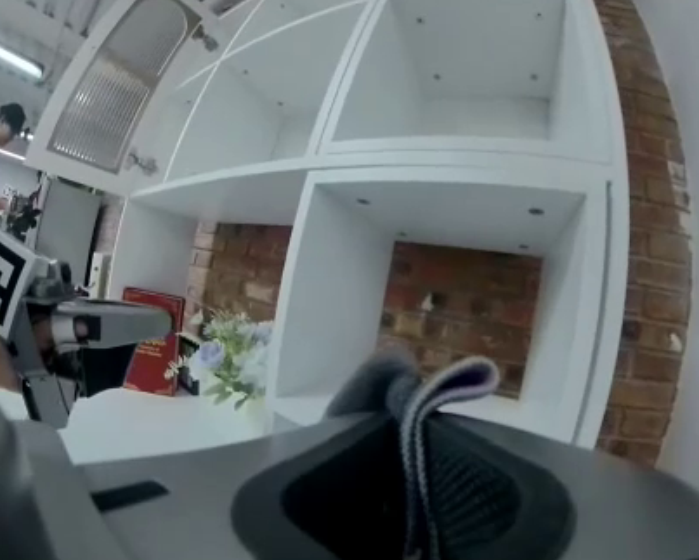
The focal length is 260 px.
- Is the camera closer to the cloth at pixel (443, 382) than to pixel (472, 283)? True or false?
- true
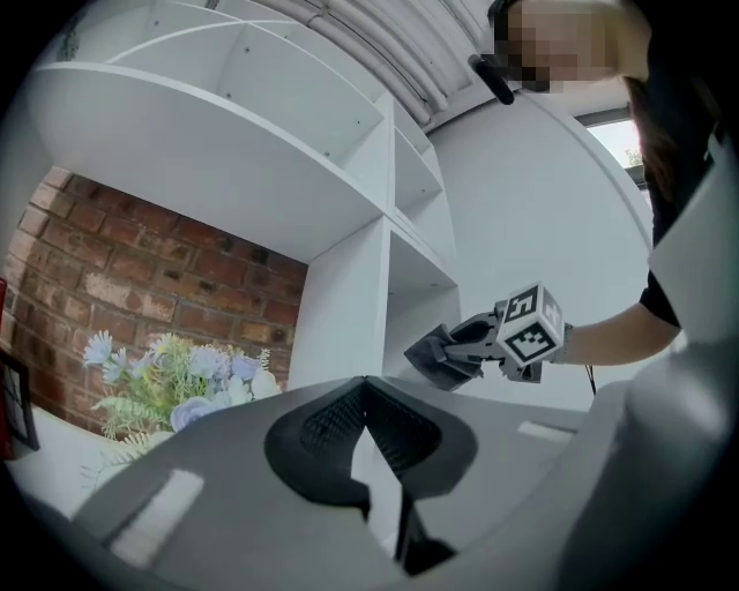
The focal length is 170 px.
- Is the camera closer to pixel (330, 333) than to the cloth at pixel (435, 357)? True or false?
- true
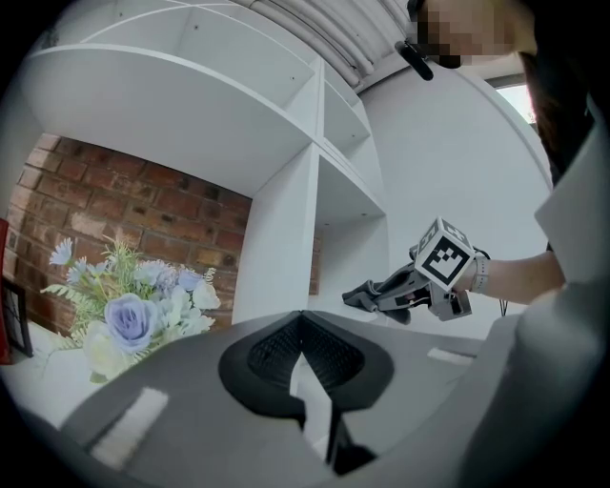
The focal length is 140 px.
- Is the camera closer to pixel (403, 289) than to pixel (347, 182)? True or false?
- true
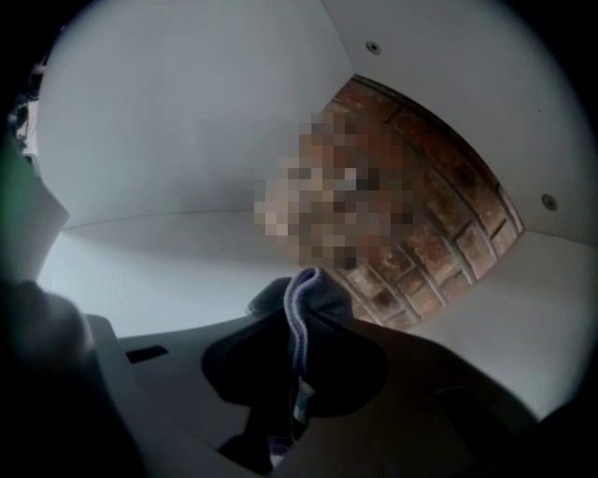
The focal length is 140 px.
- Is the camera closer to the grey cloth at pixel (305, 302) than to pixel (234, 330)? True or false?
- false
